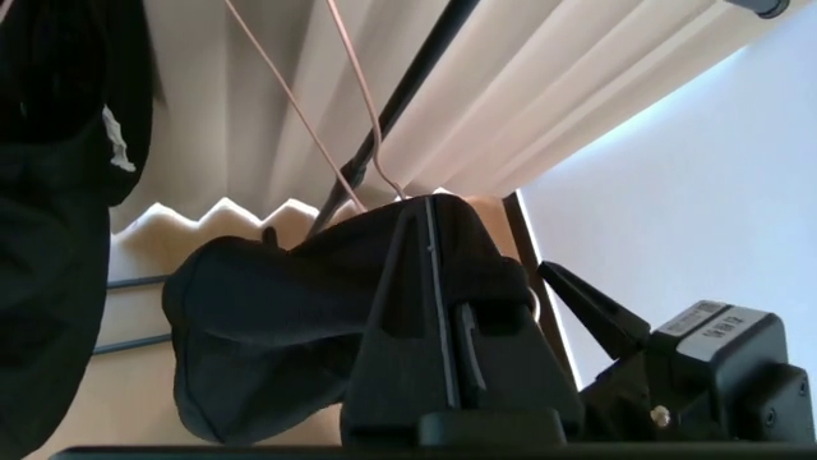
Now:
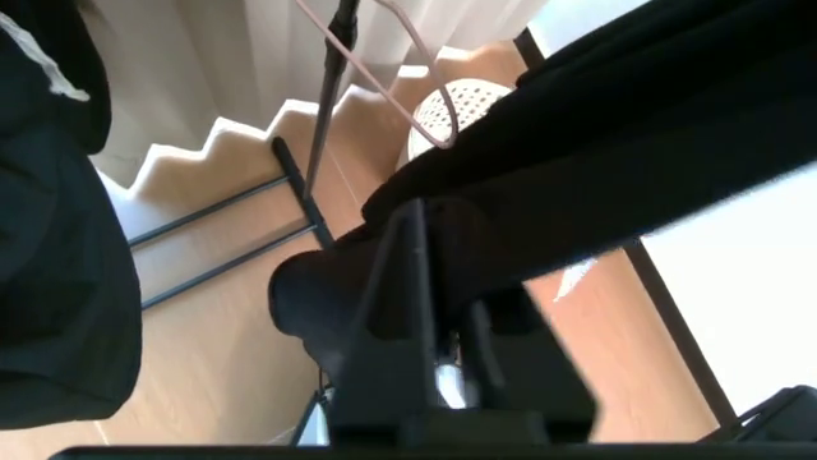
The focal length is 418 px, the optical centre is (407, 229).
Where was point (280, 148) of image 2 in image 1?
[269, 237]
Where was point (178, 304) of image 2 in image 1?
[117, 361]
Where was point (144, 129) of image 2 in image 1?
[154, 191]
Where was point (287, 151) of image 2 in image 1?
[276, 242]
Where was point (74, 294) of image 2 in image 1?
[49, 329]
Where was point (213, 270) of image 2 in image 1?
[166, 335]
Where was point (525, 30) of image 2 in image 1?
[513, 193]
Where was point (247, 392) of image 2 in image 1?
out of view
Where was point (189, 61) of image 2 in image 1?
[218, 148]
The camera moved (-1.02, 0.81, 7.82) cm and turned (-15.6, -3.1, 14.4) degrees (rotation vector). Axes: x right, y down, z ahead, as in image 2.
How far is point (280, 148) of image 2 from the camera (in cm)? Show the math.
In image 1: (269, 237)
Lens distortion: small
Corrected for the turn = (269, 237) rotated by (15.6, 3.1, -14.4) degrees = (283, 155)
Disparity in y = 155 - 148 = 7 px, too small to triangulate
Estimated depth ≈ 119.6 cm
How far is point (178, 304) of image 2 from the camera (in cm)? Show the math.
In image 1: (117, 361)
Lens distortion: small
Corrected for the turn = (117, 361) rotated by (15.6, 3.1, -14.4) degrees = (190, 300)
Disparity in x = 190 - 178 = 12 px
Pixels from centre = 190 - 407 = -217 px
Depth = (focal length × move right - pixels from centre × move ahead) / disparity = (418 × (-1.02) - (-217) × 7.82) / 12 = (-426.36 - (-1696.94)) / 12 = 1270.58 / 12 = 105.9 cm
